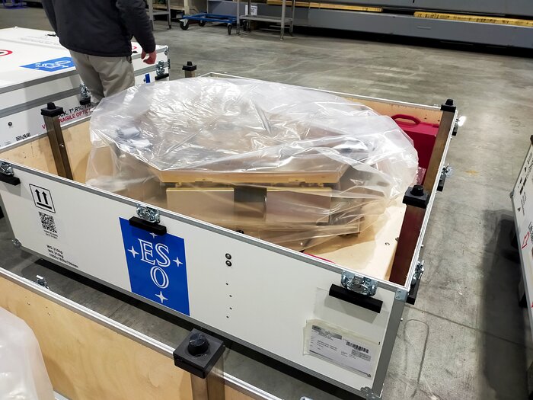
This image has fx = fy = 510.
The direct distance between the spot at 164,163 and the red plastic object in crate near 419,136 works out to 173cm.
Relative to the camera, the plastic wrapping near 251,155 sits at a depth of 217cm.
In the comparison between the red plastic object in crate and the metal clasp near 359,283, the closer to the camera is the metal clasp.
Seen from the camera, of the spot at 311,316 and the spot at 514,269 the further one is the spot at 514,269.
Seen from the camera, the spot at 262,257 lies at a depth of 196cm.
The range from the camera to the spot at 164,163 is 220cm.
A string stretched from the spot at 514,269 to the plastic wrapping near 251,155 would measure 198cm.
